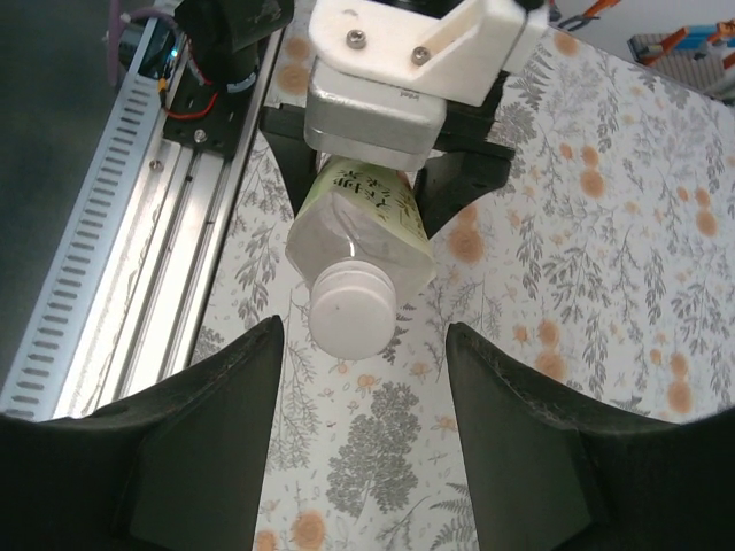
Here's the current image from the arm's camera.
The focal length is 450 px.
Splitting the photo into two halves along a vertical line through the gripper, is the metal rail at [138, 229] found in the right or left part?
left

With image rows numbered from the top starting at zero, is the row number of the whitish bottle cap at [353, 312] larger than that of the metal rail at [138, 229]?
yes

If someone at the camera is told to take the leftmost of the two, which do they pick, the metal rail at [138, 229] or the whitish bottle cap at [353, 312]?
the metal rail

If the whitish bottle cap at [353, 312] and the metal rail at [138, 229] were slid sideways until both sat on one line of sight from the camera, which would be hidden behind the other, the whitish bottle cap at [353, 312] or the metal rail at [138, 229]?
the metal rail

